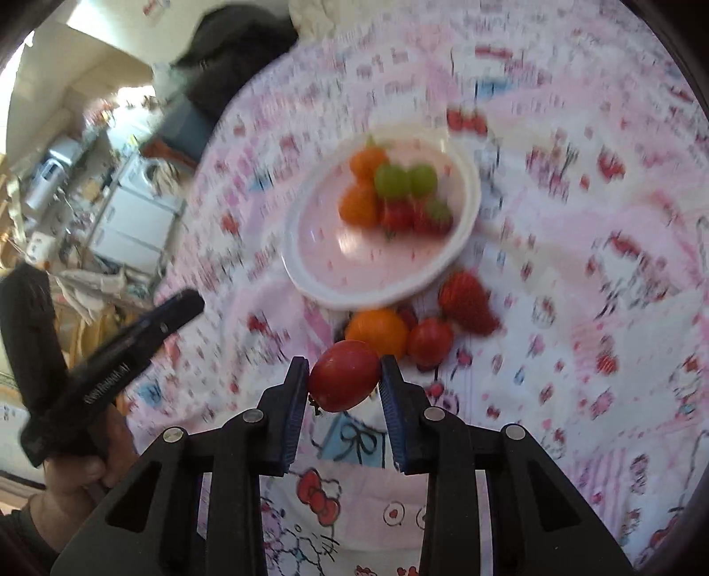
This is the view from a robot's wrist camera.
Question: Pushing it away from the image centre, which direction does the strawberry at (465, 301) go: left or right?
Answer: right

Question: If the red tomato at (343, 376) and the small tomato at (430, 341) were slid sideways until both sat on one line of sight from the camera, which would block the view of the other, the red tomato at (343, 376) or the small tomato at (430, 341)?
Answer: the red tomato

Question: Assuming the red tomato at (343, 376) and the small tomato at (430, 341) were identical in real size, which would cover more pixels, the red tomato at (343, 376) or the small tomato at (430, 341)?
Answer: the red tomato

Question: If something is placed just left of the red tomato at (343, 376) in the picture, is it on the side of the red tomato at (343, 376) that faces the strawberry at (465, 301)?
Answer: no

